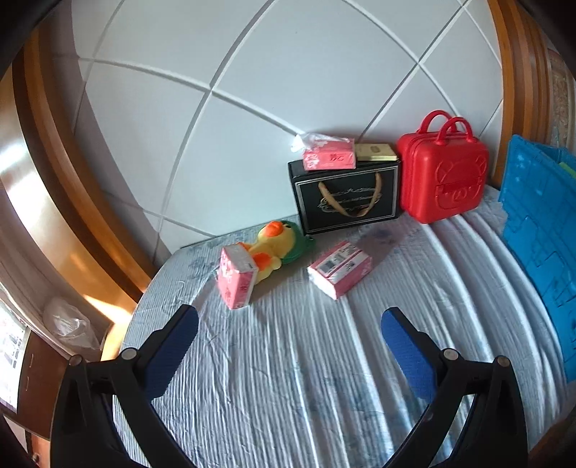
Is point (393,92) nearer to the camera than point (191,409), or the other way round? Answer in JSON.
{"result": "point (191,409)"}
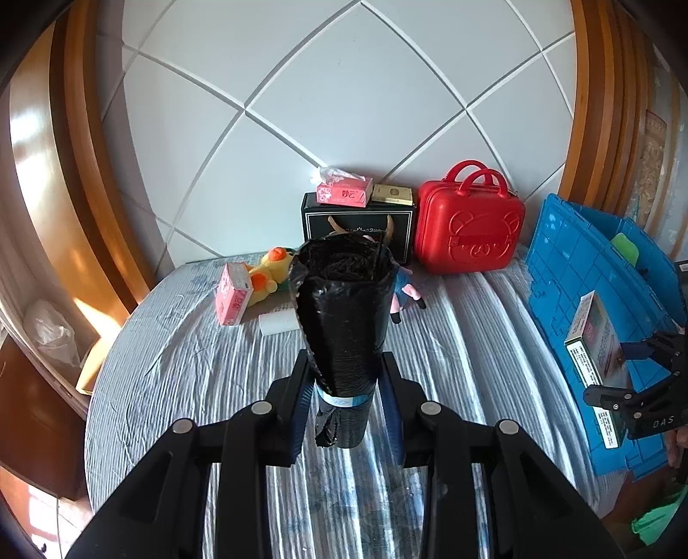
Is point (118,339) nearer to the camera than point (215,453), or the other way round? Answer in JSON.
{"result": "point (215,453)"}
